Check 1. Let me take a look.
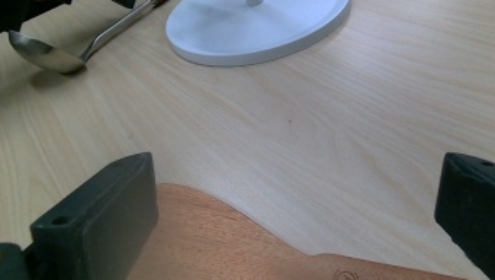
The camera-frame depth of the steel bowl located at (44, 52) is 32.7 centimetres.
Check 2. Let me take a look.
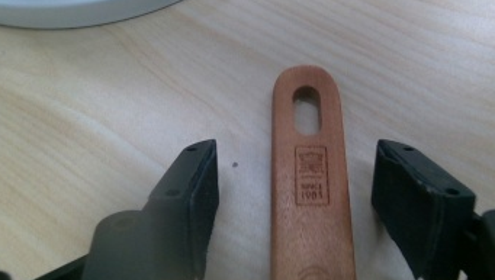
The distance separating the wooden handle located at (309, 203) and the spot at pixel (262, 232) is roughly 1.9 centimetres.
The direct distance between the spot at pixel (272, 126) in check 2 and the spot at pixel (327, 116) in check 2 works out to 2.1 centimetres.
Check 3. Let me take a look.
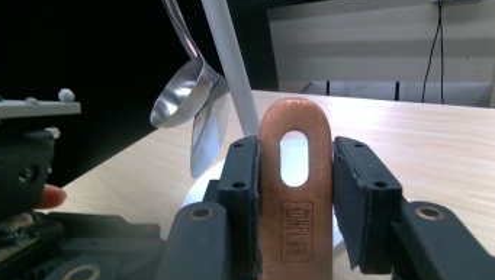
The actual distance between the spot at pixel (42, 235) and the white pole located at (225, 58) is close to 18.6 centimetres.
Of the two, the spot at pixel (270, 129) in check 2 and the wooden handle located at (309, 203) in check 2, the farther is the spot at pixel (270, 129) in check 2.
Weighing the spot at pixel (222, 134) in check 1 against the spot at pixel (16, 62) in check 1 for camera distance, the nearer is the spot at pixel (222, 134) in check 1.
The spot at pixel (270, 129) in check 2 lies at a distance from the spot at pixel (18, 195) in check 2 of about 9.3 centimetres.
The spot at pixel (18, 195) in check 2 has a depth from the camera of 11.6 centimetres.
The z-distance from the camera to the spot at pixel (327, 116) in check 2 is 11.1 centimetres.
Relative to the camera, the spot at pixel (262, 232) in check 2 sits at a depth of 10.4 centimetres.
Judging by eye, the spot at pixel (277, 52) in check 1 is 28.6 centimetres from the camera.
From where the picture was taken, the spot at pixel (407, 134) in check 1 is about 19.9 centimetres away.
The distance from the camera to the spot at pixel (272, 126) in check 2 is 11.8 centimetres.
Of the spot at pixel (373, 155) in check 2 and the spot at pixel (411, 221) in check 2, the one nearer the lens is the spot at pixel (411, 221) in check 2.
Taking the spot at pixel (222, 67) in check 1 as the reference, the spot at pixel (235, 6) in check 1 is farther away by 5.6 centimetres.
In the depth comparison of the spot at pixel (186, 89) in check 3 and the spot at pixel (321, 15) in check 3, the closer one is the spot at pixel (186, 89) in check 3.
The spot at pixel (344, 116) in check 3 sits 46.3 centimetres from the camera.
